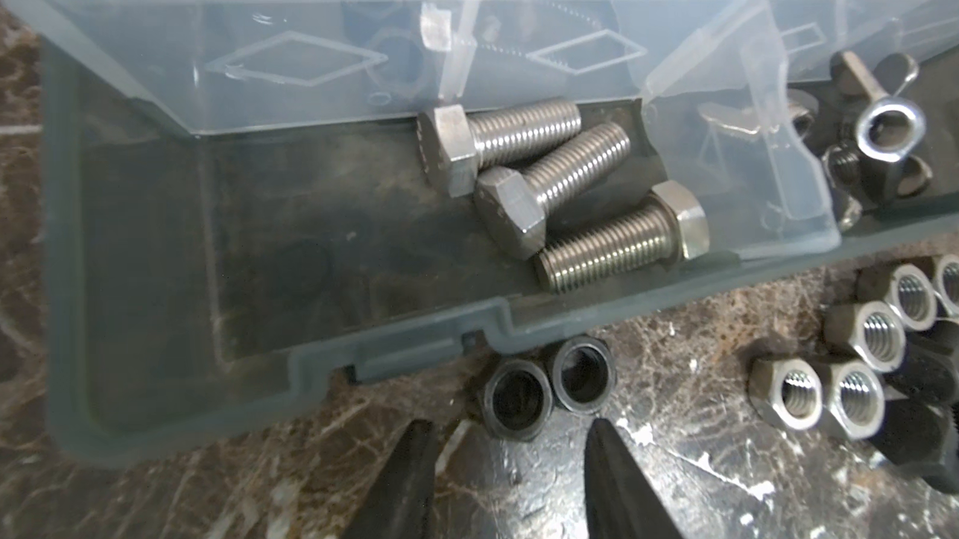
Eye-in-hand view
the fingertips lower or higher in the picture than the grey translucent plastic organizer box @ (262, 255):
lower
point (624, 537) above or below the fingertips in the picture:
below
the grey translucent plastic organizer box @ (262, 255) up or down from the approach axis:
up
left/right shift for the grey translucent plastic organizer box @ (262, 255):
left 6.8 centimeters
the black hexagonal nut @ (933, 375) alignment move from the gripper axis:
right 15.5 centimeters; down 2.8 centimeters
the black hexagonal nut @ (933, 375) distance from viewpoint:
14.8 centimeters
